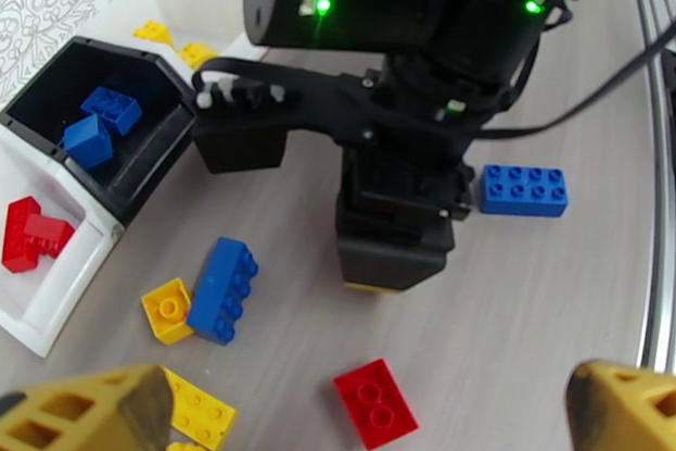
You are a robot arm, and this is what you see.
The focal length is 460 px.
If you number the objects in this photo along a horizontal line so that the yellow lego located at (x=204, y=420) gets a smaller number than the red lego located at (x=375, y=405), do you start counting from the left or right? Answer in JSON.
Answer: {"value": "left"}
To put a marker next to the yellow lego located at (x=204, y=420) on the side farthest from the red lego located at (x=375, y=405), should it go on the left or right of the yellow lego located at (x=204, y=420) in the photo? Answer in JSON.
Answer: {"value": "left"}
